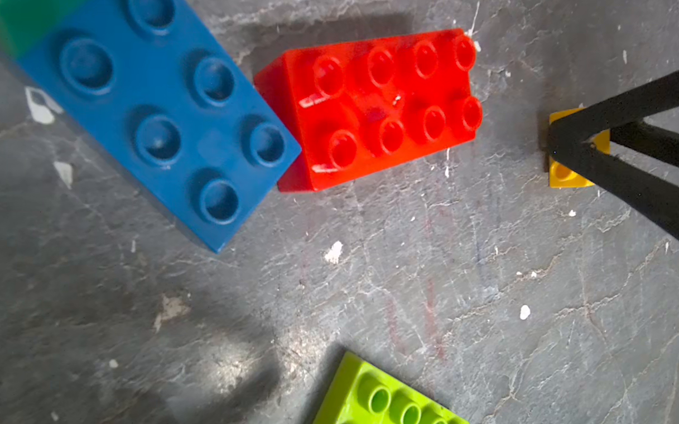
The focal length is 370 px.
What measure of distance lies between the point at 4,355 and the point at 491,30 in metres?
0.186

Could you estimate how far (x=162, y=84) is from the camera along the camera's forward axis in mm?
72

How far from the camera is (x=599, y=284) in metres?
0.223

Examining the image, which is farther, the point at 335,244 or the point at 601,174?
the point at 601,174

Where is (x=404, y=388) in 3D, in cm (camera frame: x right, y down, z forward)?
(2.1, 5.6, 12.6)

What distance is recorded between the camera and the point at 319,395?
118mm

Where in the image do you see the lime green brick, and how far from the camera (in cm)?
(399,406), 12.1 cm

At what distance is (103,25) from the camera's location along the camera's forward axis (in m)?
0.067

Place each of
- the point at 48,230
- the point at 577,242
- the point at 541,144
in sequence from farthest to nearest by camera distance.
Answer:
the point at 577,242
the point at 541,144
the point at 48,230

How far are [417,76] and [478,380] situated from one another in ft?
0.407

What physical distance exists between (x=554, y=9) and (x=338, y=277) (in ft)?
0.505

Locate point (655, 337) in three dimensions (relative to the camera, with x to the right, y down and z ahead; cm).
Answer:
(20.5, 8.0, 27.1)

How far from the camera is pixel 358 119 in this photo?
10.0 centimetres

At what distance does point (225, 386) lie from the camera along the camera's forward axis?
0.325ft

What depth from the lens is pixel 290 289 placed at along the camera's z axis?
0.111 m

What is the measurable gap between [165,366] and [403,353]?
85 mm

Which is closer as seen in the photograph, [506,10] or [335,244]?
[335,244]

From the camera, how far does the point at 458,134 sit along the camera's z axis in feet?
0.393
